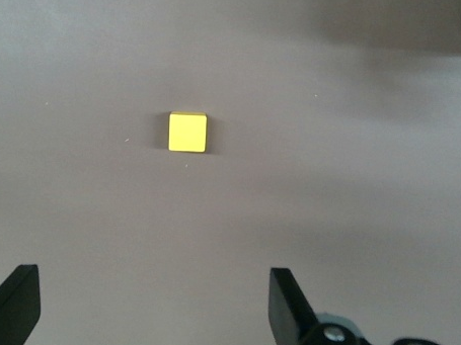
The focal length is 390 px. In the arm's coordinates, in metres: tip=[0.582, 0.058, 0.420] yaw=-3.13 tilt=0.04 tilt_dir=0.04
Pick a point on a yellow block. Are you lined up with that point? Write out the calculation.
Yellow block: at (186, 138)
Where the gripper would land: (183, 146)
Offset right in the picture ≈ 0.005 m
Offset up in the picture ≈ 0.012 m
Picture right, in the arm's axes = (cos(yaw), sin(yaw)) = (cos(-3.13), sin(-3.13)) = (-1.000, -0.012)
Picture up, in the arm's axes = (-sin(yaw), cos(yaw)) = (0.012, -1.000)
Move = offset right × picture right + offset up × picture up = 0.005 × (-1.000, -0.012) + 0.012 × (0.012, -1.000) = (-0.005, -0.012) m
New position = tip + move = (0.582, 0.058) + (-0.005, -0.012) = (0.577, 0.046) m
Length of the move = √((-0.005)² + (-0.012)²) = 0.013 m
Lined up (within 0.02 m)? 0.013 < 0.02, so yes
